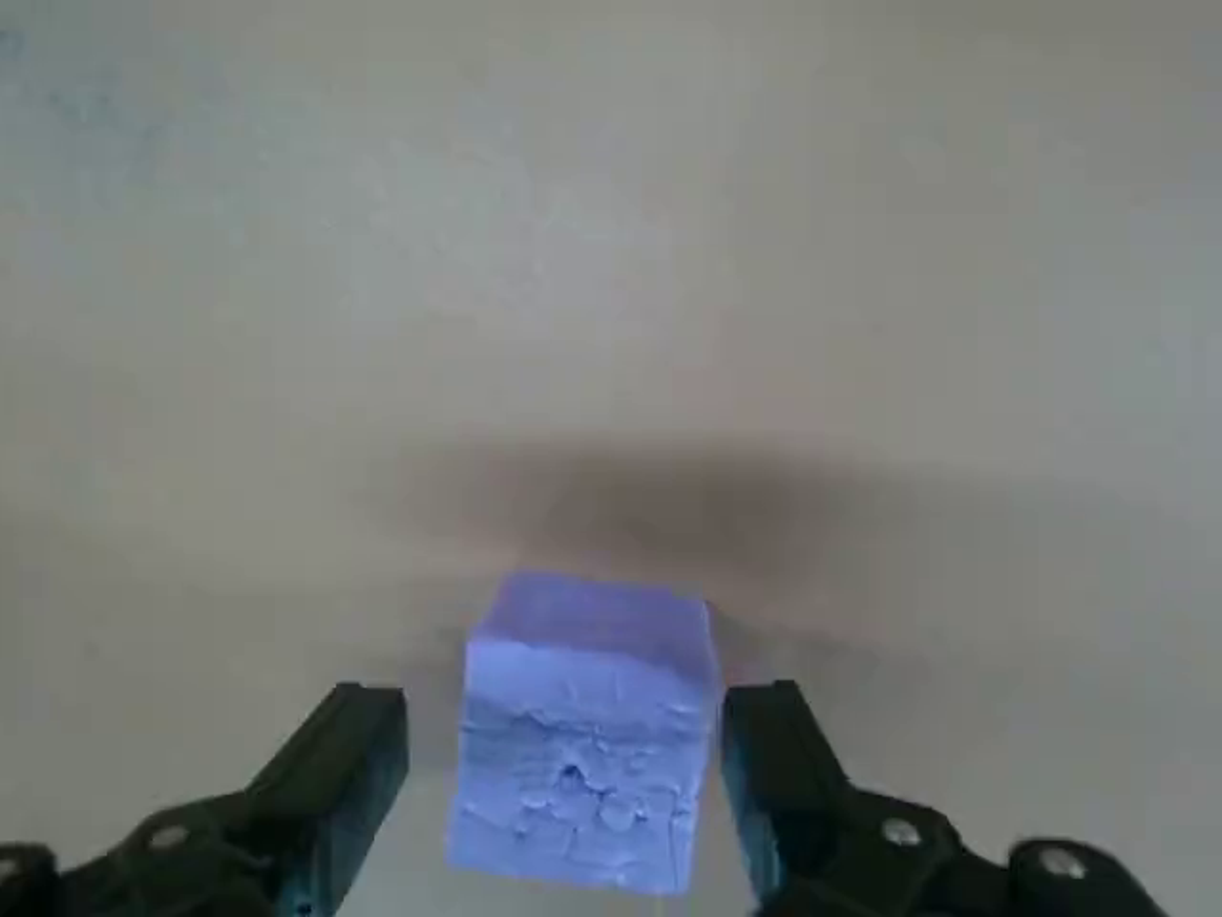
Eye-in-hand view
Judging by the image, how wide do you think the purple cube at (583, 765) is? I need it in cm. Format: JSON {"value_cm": 5.7}
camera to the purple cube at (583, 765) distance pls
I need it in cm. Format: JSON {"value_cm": 17.0}
